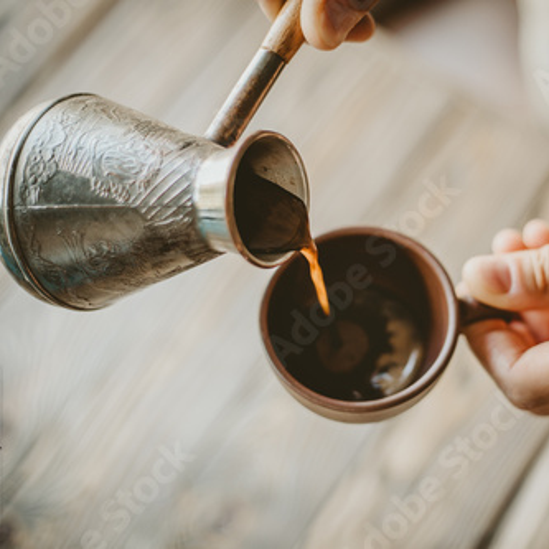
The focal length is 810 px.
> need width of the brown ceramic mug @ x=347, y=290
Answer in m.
0.078 m.
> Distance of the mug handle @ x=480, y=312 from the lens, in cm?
31.4 cm.
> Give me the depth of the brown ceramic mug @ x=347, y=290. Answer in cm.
34.9 cm.
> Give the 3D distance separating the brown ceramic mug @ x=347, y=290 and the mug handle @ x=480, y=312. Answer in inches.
2.5 in.
